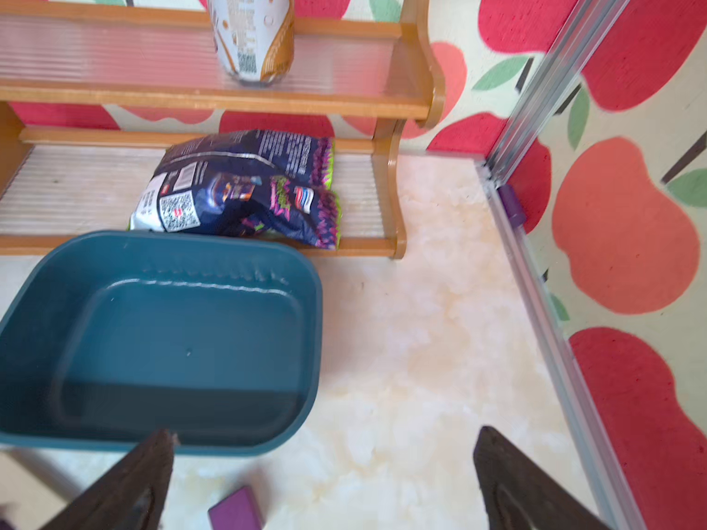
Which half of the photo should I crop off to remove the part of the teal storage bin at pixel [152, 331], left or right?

left

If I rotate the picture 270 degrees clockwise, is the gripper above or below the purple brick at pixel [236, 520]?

above

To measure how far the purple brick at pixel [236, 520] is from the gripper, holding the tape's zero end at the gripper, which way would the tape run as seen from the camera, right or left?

left

